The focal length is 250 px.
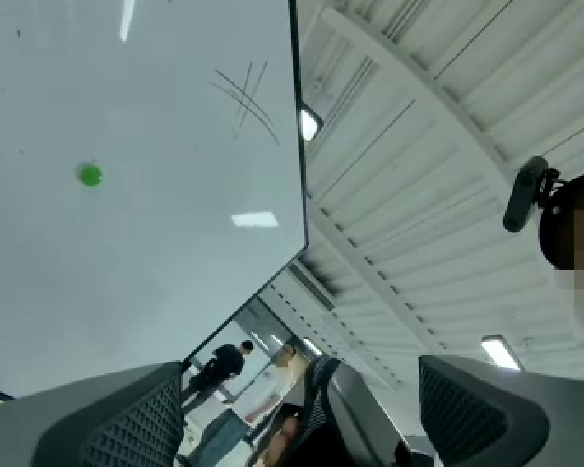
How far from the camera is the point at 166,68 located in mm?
328

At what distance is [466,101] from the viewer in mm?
1192

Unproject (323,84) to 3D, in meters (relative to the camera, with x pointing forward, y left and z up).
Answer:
(1.829, -0.238, 1.207)

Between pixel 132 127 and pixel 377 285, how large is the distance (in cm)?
278.1

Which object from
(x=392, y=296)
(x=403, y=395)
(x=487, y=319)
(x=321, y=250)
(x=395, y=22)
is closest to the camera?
(x=395, y=22)

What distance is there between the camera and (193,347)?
0.678m

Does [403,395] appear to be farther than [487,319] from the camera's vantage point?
Yes

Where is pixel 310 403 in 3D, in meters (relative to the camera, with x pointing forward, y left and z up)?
(0.147, -0.011, -0.115)

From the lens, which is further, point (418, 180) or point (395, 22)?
point (418, 180)

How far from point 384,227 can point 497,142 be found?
1266 mm

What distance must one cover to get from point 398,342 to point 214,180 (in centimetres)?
352.1

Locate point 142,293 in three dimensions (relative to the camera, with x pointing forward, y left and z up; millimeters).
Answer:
(474, 314, -123)

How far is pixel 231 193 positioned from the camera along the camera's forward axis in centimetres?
55.4

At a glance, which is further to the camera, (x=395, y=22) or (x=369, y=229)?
(x=369, y=229)

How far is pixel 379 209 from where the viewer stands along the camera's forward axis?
7.227 feet

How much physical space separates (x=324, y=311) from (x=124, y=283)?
3.861 metres

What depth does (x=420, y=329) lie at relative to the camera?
2.669 metres

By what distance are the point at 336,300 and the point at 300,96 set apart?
11.307 ft

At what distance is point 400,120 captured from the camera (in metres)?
1.568

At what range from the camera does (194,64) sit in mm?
357

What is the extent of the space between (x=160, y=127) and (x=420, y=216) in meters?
2.014

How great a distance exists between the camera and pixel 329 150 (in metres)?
2.218

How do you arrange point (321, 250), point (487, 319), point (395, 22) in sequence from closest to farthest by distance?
point (395, 22)
point (487, 319)
point (321, 250)
